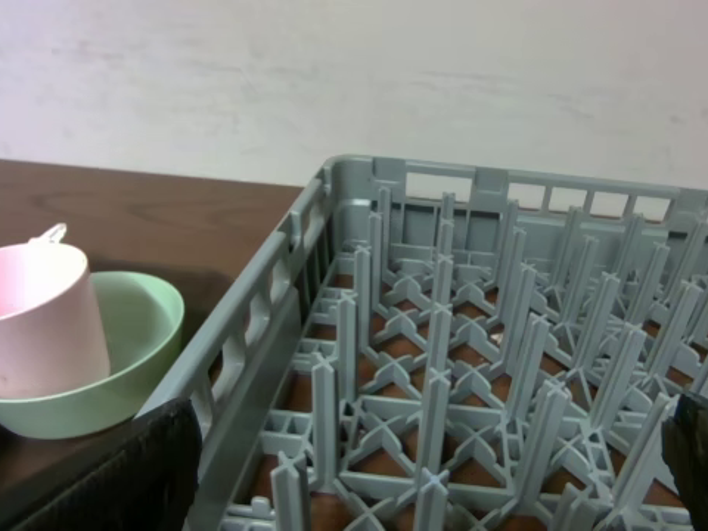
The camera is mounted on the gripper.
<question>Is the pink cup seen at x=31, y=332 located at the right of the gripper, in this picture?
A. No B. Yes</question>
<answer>A.</answer>
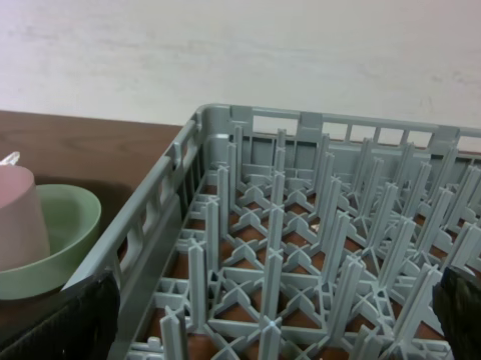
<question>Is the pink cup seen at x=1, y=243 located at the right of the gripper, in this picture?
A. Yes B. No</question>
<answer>B.</answer>
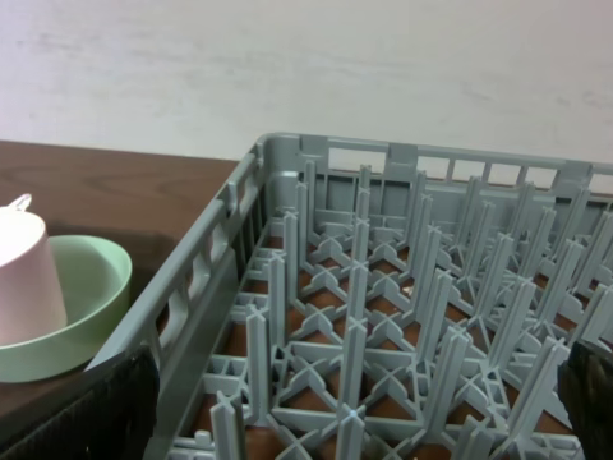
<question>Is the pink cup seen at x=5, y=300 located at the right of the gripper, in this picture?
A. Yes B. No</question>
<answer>B.</answer>
